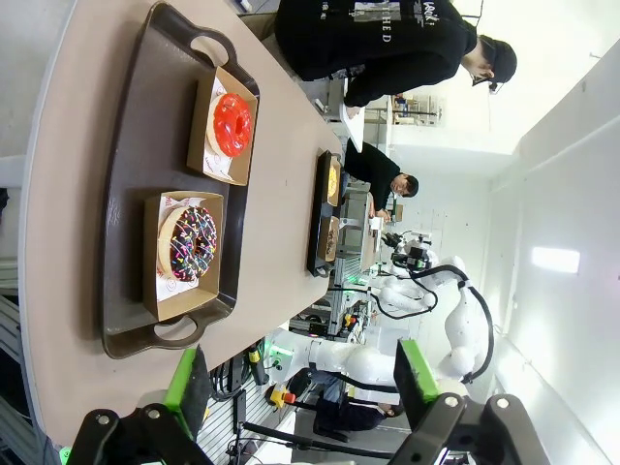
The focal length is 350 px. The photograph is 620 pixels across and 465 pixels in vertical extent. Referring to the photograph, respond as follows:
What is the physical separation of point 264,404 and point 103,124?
46.72 inches

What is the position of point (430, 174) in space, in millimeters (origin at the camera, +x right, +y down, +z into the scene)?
(1712, -873, 4702)

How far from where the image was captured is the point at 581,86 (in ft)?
6.787

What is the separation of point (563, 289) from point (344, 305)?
1901 millimetres

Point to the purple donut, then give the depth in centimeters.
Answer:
(192, 242), 40.2 centimeters

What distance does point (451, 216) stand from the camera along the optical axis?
4.672 meters

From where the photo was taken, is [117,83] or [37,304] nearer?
[37,304]

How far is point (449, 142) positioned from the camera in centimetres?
452.0

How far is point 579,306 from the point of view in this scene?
2.052 m

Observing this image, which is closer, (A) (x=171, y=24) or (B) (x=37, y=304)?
(B) (x=37, y=304)

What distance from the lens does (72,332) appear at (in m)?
0.278

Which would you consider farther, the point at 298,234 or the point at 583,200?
the point at 583,200

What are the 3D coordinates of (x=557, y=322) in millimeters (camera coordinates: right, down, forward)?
(2085, 717, 2366)

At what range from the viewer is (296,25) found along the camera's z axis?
0.827m

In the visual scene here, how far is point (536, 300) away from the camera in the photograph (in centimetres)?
289.8

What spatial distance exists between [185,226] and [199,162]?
83mm

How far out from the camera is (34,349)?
0.233 meters

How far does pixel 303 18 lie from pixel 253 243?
0.625m
